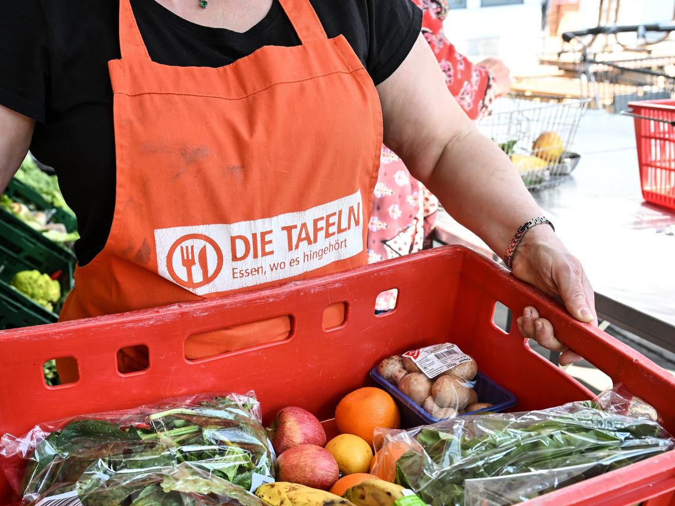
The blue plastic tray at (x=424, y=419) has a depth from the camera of 97 cm.
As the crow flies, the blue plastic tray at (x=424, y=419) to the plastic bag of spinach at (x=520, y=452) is 20 cm.
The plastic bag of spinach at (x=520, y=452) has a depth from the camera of 78 cm.
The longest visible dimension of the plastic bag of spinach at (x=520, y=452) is 26 cm.
